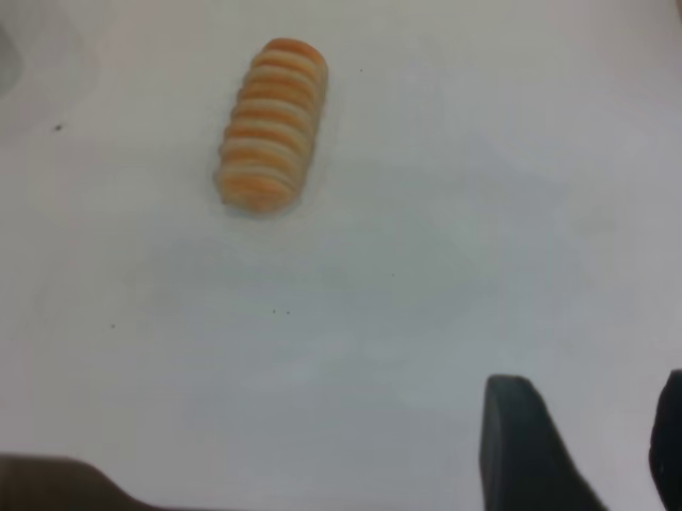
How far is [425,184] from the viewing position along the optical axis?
48.9 cm

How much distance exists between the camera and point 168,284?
44.9 cm

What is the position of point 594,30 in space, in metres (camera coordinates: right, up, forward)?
(0.221, 0.197, 0.558)

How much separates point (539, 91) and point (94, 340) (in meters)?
0.389

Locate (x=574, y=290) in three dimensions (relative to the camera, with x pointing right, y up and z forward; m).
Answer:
(0.167, -0.020, 0.456)

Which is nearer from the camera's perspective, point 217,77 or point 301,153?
point 301,153

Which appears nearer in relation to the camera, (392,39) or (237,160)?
(237,160)

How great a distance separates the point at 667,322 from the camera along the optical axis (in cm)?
44.7

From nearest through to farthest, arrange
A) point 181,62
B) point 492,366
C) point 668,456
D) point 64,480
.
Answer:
point 668,456 → point 64,480 → point 492,366 → point 181,62

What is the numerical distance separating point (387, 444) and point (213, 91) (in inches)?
11.99

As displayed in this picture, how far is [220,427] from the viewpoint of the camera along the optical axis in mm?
409

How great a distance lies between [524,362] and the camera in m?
0.433

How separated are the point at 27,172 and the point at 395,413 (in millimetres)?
320

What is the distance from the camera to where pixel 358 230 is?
0.471 m

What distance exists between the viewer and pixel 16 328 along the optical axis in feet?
1.420

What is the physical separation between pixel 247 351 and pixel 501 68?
0.313 metres

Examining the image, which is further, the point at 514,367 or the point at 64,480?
the point at 514,367

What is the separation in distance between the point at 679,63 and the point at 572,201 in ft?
0.571

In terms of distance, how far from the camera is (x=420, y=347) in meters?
0.435

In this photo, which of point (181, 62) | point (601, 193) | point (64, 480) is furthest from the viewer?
point (181, 62)

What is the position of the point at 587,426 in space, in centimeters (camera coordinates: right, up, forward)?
(16.1, -10.5, 41.6)

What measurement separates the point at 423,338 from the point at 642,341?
0.147 m

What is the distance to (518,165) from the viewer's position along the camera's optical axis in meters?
0.498
